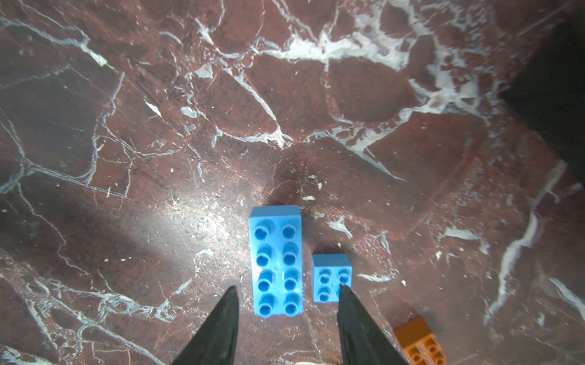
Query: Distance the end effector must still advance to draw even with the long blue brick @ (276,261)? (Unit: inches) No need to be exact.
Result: 1
